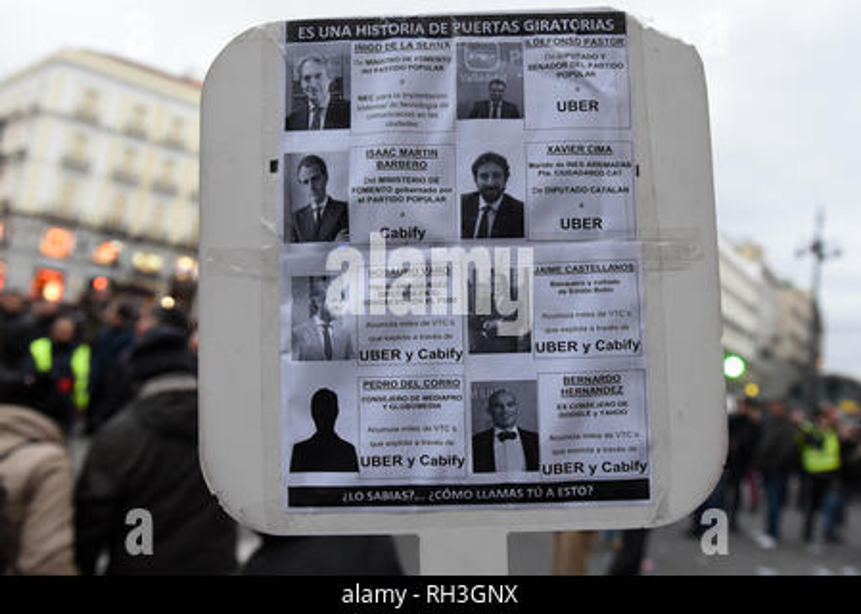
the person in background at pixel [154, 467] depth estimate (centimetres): 385
